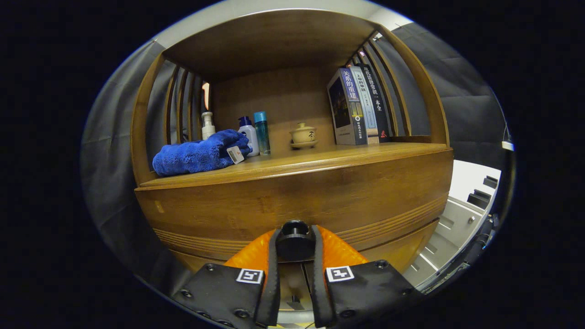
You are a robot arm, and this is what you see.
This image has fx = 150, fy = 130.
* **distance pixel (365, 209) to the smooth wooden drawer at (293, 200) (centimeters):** 8
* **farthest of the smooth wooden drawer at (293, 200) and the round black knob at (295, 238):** smooth wooden drawer
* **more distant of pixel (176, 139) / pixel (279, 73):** pixel (279, 73)
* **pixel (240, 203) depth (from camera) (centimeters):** 14
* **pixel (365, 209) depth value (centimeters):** 15
